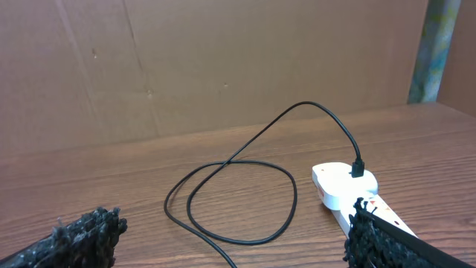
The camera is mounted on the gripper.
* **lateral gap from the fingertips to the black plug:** right 15.0 cm
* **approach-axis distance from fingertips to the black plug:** 18.4 cm
